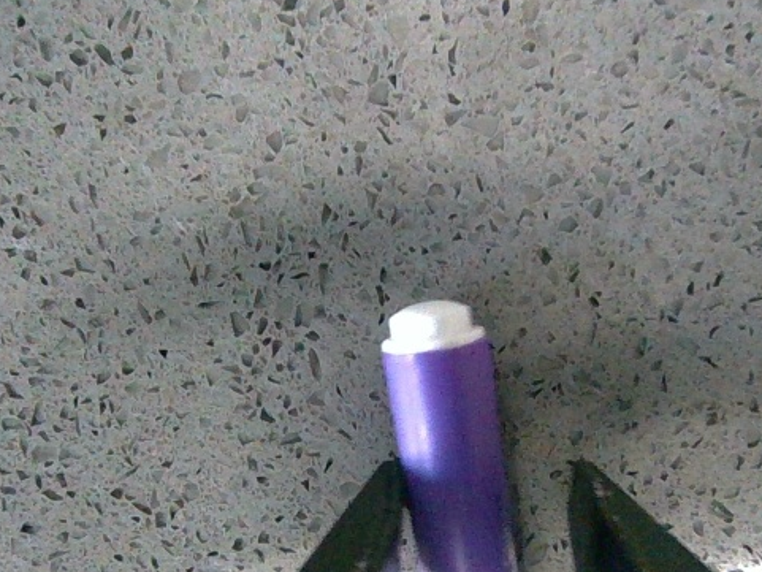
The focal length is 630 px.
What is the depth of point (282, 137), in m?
0.10
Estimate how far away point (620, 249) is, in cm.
9.7
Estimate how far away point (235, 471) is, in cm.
10.3
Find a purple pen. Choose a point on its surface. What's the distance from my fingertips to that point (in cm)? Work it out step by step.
Where the fingertips would meet: at (476, 486), depth: about 10.2 cm
Purple pen: at (438, 355), depth: about 8.7 cm
Ahead = object depth - fingertip depth = 8.7 - 10.2 = -1.5 cm
Right of the fingertips: about -0.7 cm
Down from the fingertips: about -2.1 cm
Total distance = sqrt(ahead^2 + right^2 + down^2) = sqrt((-1.5)^2 + (-0.7)^2 + (-2.1)^2) = 2.7 cm
